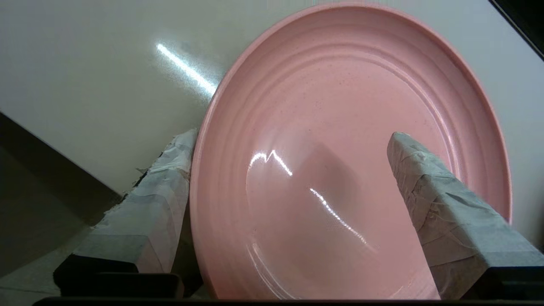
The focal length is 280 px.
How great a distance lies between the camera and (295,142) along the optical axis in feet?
0.49

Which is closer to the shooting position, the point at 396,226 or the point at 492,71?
the point at 396,226

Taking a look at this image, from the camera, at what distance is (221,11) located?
0.451 feet

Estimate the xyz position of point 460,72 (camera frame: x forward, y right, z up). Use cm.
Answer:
(16.6, 11.3, 5.1)

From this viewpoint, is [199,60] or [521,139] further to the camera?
[521,139]

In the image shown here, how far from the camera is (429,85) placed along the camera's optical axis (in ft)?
0.56

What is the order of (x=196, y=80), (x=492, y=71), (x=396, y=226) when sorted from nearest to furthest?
(x=196, y=80) < (x=396, y=226) < (x=492, y=71)

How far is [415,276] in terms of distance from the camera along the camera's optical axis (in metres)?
0.16

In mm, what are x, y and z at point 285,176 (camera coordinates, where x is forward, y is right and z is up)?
(145, 7, -10)

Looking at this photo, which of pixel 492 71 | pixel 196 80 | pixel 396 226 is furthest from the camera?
pixel 492 71

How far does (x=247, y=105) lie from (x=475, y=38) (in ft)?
0.53

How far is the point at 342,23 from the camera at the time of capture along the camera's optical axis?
147mm

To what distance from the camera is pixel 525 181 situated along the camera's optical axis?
0.19 meters

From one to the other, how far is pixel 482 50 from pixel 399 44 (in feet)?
0.23

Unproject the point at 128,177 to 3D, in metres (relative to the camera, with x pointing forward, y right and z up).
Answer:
(0.127, -0.067, -0.010)

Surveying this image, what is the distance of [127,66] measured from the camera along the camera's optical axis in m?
0.13

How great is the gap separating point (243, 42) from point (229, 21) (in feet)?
0.04

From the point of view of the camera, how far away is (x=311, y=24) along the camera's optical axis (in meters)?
0.14

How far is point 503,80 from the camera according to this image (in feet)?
0.62

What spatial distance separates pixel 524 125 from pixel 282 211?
0.18 metres

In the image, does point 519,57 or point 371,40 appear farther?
point 519,57

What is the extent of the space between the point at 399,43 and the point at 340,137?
0.217 feet
